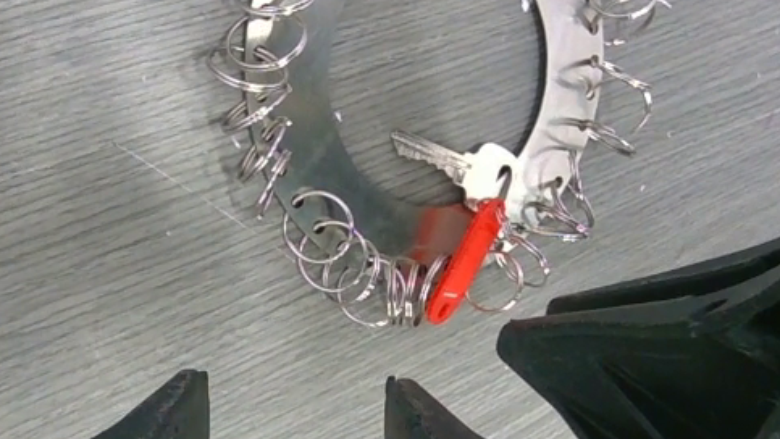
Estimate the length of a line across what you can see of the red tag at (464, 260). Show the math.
True span ≈ 5.0 cm
Edge pixels: (431, 321), (499, 198)
Span in the image = √((499 - 431)² + (321 - 198)²) = 141 px
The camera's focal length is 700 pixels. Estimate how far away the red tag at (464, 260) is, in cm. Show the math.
Distance from the camera = focal length × true span / span in the image = 700 × 5.0 / 141 = 24.8 cm
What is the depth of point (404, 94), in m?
0.225
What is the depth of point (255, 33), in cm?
19.9
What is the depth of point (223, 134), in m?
0.203
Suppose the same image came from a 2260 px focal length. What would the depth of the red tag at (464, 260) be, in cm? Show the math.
Distance from the camera = focal length × true span / span in the image = 2260 × 5.0 / 141 = 80.1 cm
